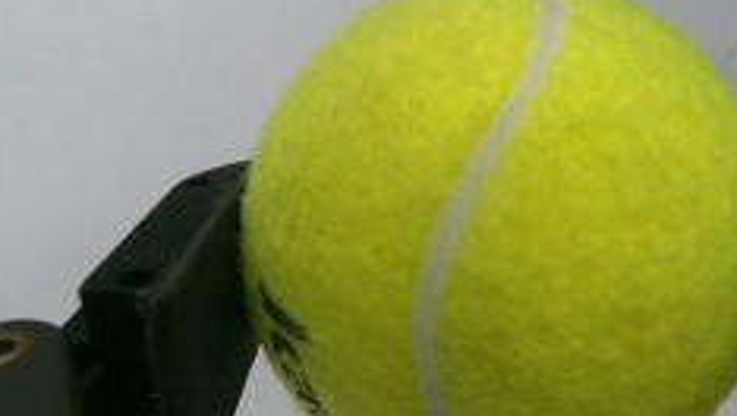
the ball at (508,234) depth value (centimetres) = 6
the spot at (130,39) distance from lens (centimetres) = 29
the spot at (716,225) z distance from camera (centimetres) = 6
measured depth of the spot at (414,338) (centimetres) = 6
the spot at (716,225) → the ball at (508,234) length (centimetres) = 2
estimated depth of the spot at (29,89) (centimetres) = 27
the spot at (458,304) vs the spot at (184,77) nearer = spot at (458,304)
